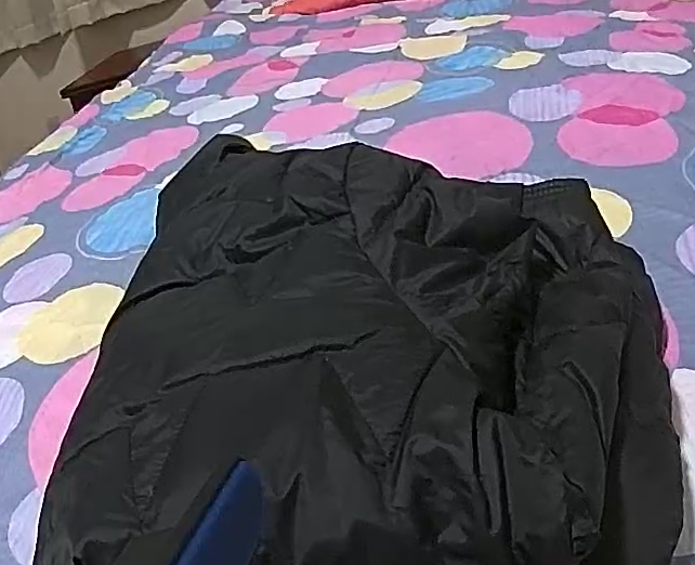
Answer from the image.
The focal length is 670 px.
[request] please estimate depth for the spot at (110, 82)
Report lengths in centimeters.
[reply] 181.6 centimeters
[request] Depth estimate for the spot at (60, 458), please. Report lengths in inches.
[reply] 11.5 inches
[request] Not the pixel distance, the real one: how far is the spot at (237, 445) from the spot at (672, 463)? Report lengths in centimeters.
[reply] 17.8 centimeters
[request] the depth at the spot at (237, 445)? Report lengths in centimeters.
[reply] 22.9 centimeters
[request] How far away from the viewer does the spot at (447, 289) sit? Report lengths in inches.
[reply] 11.8 inches
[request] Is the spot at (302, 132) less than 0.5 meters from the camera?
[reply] No
